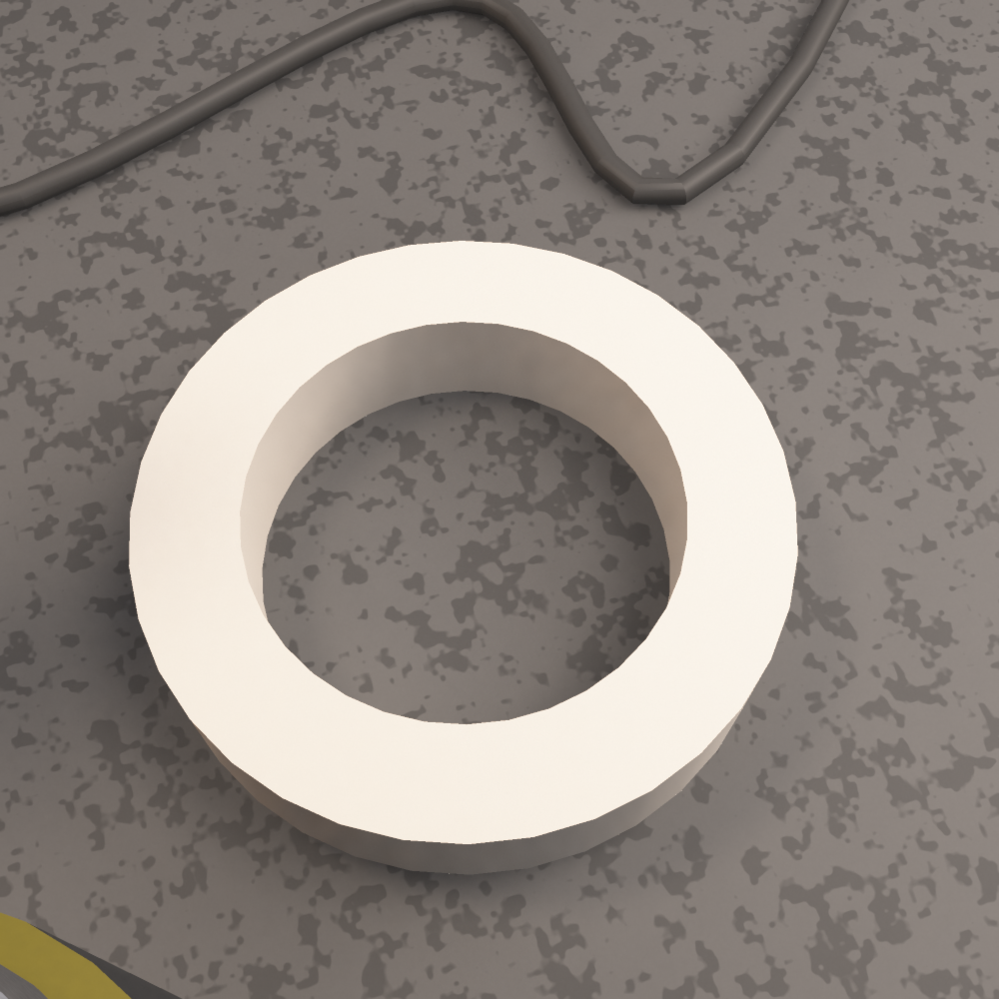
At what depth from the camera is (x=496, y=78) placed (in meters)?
0.295

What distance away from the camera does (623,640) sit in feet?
0.765

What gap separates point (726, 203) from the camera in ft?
0.915

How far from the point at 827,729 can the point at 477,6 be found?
0.601ft

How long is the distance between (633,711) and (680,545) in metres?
0.035

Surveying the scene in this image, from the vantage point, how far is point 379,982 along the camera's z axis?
207mm

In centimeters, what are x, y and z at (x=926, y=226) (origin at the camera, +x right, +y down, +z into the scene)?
(9.2, -5.9, 27.6)

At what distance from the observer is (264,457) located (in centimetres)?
22.9

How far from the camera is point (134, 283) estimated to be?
26.8 cm

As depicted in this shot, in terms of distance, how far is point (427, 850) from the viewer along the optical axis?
199 mm

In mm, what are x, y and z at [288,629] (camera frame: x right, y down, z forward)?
(-38, 24, 234)

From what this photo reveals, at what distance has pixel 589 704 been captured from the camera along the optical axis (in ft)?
0.665

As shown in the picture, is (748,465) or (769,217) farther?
(769,217)

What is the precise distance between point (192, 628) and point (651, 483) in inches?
3.50

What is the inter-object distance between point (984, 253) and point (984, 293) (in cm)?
1.1

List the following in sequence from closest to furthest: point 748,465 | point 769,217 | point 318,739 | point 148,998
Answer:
point 148,998
point 318,739
point 748,465
point 769,217

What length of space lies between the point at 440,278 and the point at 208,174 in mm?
74

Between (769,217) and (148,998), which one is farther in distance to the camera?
(769,217)

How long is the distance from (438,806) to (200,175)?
0.512 feet

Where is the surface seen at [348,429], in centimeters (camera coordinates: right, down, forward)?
(-3.0, -1.4, 25.3)

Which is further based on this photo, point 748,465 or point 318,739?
point 748,465

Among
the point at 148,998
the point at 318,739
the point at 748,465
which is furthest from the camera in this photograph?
the point at 748,465

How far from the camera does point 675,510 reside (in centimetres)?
23.0
